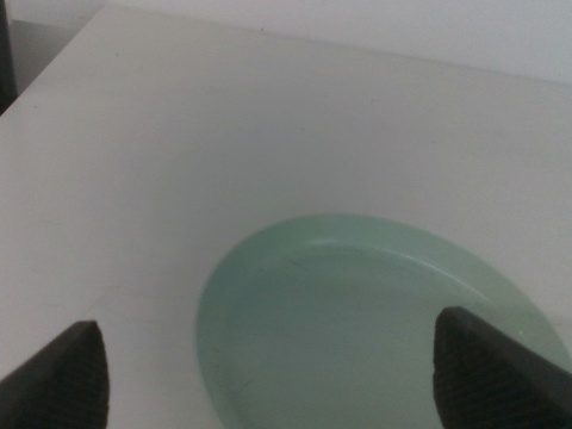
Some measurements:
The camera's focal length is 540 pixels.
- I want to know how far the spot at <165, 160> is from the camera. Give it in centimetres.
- It's about 37.8 centimetres away.
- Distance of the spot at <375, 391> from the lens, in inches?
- 10.0 inches, roughly.
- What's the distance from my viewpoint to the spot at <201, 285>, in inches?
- Looks like 11.4 inches.
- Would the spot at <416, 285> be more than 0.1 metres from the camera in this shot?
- yep
